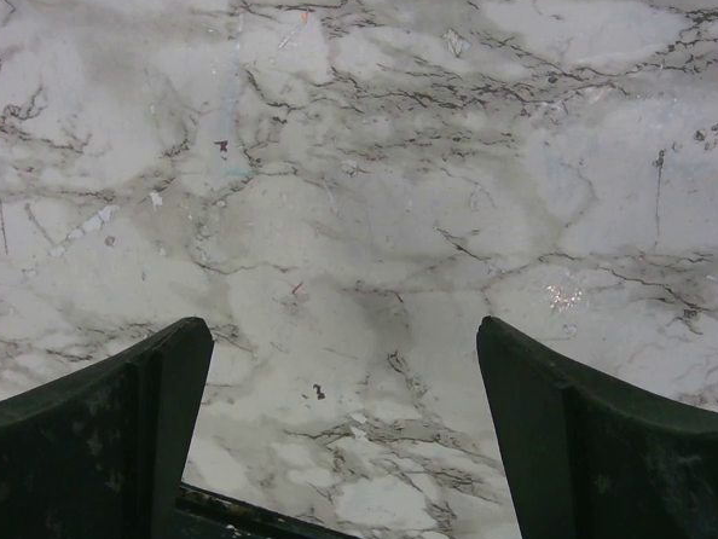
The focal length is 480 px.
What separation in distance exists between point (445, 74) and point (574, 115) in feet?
0.19

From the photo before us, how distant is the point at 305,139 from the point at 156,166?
78 millimetres

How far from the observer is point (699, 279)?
0.687 feet

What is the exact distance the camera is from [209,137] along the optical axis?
8.89 inches

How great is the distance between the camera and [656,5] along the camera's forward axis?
0.18 m

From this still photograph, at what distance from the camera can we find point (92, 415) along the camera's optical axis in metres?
0.09

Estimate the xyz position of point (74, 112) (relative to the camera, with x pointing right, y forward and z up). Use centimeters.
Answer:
(-14.2, 23.3, 7.8)

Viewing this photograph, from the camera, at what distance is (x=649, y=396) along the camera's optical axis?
82mm

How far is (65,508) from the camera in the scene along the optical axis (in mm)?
77

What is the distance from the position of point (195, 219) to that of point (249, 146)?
48 millimetres

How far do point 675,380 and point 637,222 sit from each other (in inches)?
3.20

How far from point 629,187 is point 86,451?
215mm

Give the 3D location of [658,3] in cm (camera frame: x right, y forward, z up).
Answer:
(11.6, 18.1, 10.3)

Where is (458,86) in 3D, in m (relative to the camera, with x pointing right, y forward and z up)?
(0.043, 0.202, 0.078)

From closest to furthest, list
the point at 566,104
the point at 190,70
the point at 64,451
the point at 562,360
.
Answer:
1. the point at 64,451
2. the point at 562,360
3. the point at 566,104
4. the point at 190,70

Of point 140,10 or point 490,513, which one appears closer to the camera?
point 140,10

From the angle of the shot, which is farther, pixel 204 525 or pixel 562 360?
pixel 204 525

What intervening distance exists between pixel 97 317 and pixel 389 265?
0.17 metres

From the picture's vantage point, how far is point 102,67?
0.22 meters

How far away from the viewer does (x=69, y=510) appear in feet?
0.26

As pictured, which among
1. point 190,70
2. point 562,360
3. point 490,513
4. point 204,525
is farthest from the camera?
point 204,525

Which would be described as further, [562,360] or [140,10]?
[140,10]

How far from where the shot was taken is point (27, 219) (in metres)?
0.26
